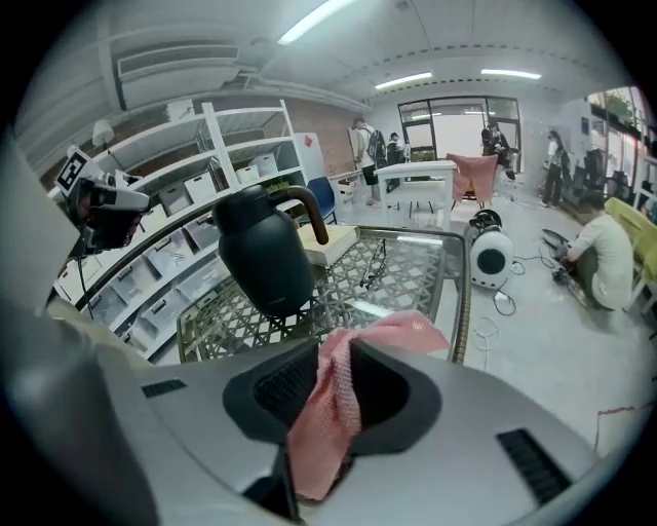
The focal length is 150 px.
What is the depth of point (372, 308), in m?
0.258
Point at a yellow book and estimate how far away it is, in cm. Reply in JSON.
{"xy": [341, 236], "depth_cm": 40.2}
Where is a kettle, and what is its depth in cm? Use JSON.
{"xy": [261, 249], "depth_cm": 20.1}
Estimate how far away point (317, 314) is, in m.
0.277
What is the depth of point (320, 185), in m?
1.777
